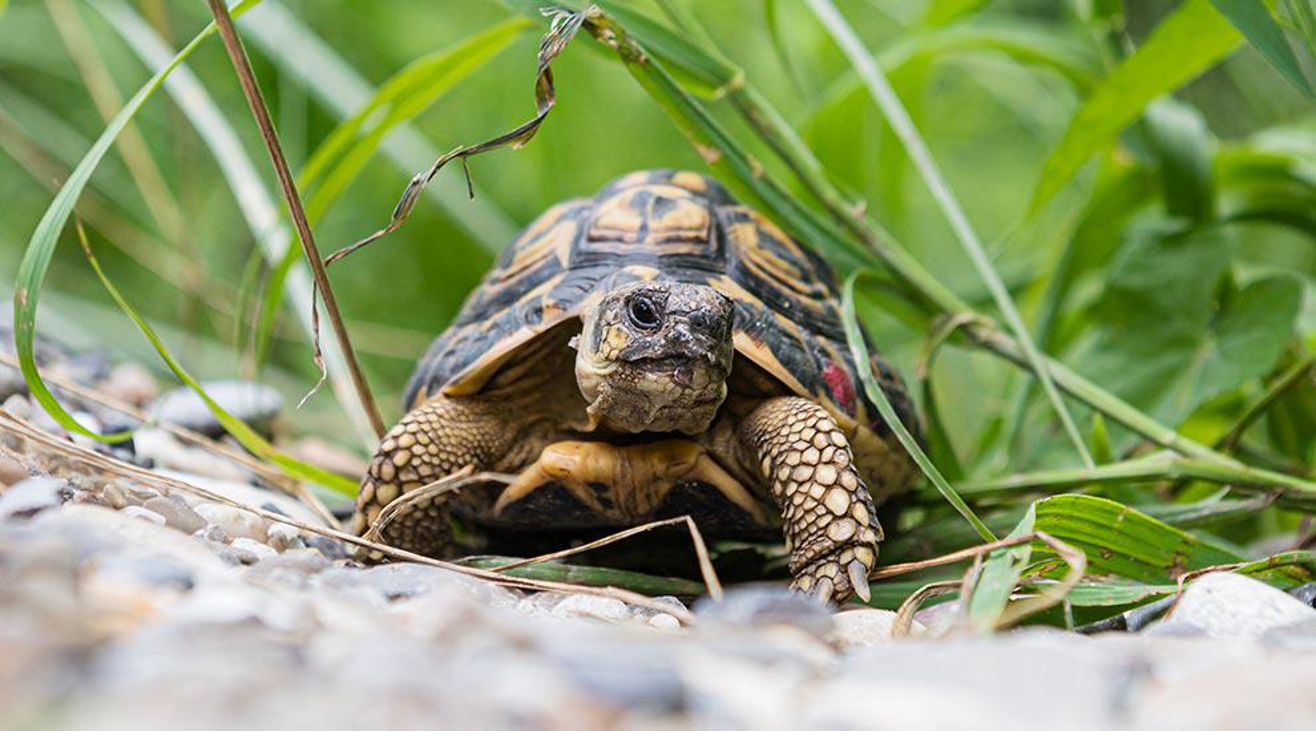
Looking at this photo, what's the depth of the tortoise @ (648, 390) (mm)? Leave out the unit.
=> 377
